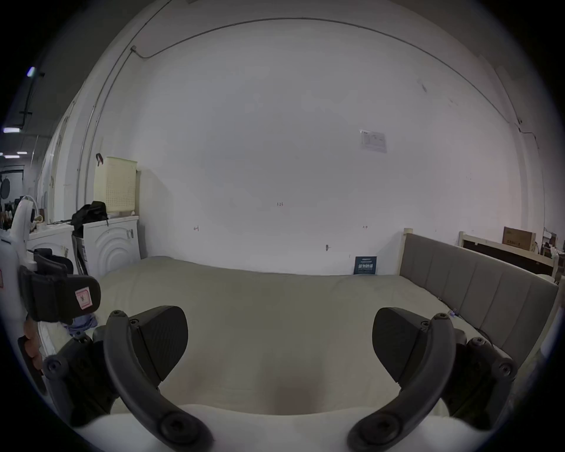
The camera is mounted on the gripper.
the depth at the spot at pixel (228, 267)?
Answer: approximately 117.9 centimeters
Please tell me the depth of the spot at pixel (355, 265) as seen from the camera.
Answer: approximately 111.8 centimeters
Tell me which of the spot at pixel (307, 341) and the spot at pixel (173, 187) is more distant from the lens.
Answer: the spot at pixel (173, 187)
